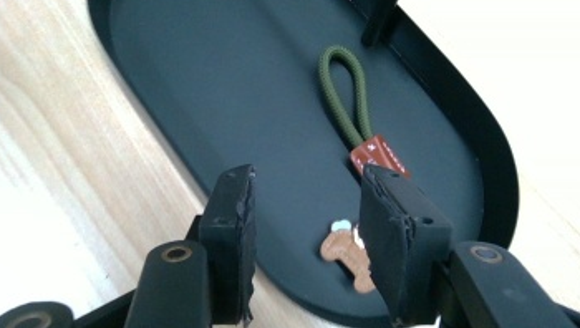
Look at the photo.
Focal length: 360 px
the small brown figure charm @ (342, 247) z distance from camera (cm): 20
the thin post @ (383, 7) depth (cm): 21
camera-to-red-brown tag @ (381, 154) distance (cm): 21
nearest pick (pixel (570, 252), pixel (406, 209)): pixel (406, 209)
